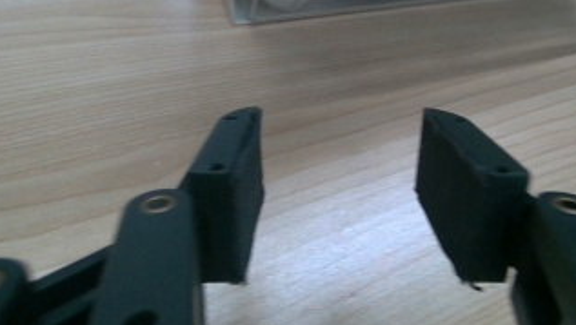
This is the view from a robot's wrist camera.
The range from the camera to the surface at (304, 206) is 16.1 cm.
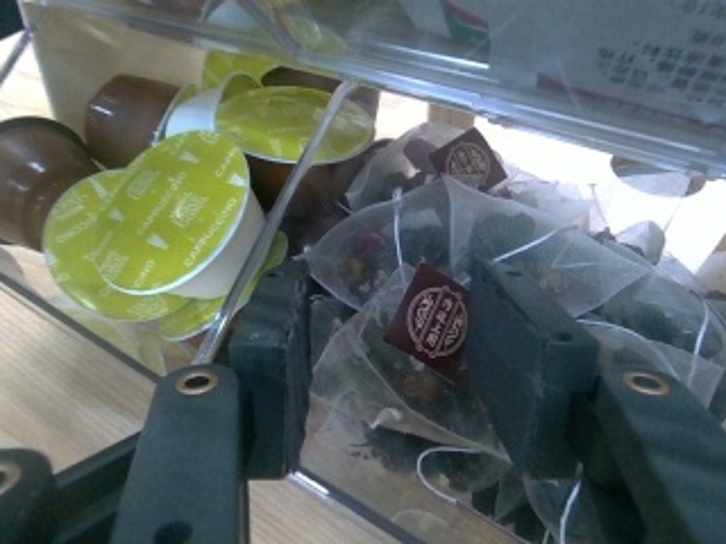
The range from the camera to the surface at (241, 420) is 6.4 cm.
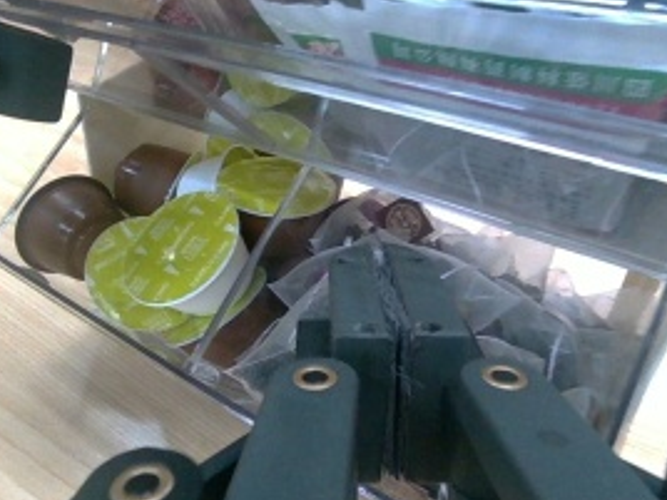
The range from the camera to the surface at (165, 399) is 26.9 cm.
